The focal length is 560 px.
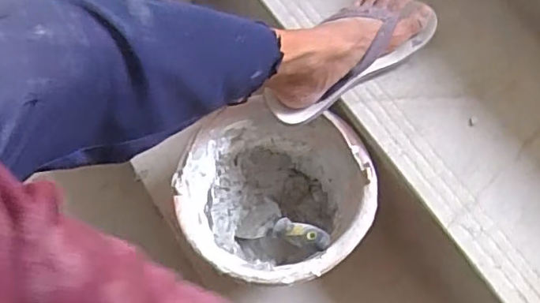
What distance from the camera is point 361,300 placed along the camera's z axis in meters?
0.848

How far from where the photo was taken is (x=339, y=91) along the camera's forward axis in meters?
0.739

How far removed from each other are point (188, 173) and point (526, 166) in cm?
42.8

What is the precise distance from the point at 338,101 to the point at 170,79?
307mm

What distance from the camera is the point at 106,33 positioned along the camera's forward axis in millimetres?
425

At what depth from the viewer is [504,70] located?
74.9cm

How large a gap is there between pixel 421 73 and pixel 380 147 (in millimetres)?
125

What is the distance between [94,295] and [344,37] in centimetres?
48.3

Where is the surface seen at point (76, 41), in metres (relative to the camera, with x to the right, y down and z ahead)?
(-0.138, -0.078, 0.398)

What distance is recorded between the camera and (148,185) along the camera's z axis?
90.6 cm

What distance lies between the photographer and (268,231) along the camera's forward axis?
794 mm

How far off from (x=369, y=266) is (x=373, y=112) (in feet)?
0.822

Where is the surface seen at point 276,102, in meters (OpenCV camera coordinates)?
(0.009, -0.065, 0.740)

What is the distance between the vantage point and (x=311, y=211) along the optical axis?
87.5cm

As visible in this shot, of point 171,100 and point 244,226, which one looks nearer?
point 171,100

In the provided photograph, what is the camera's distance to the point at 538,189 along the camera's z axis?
684 mm

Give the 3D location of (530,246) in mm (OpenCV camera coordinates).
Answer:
(308, 112, 660)

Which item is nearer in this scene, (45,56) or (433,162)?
(45,56)

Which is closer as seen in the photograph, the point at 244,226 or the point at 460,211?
the point at 460,211

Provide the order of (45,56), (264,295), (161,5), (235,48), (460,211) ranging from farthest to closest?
(264,295) → (460,211) → (235,48) → (161,5) → (45,56)

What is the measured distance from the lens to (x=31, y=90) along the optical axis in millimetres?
377

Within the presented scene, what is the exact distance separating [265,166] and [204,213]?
141 millimetres

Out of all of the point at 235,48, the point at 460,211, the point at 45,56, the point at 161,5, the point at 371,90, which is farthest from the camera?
the point at 371,90
